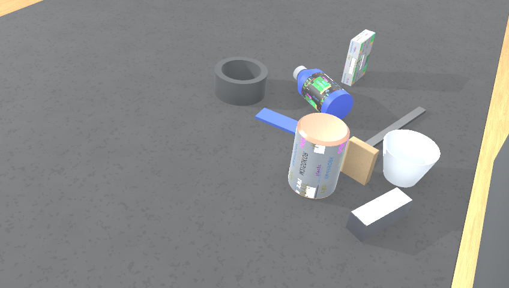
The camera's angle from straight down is 51°.
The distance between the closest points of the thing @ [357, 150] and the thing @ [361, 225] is 0.05 m.
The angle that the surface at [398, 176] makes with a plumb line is 15°.
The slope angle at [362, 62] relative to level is 90°.
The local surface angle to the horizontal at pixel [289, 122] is 0°.
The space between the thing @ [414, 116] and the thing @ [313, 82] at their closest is 0.07 m.
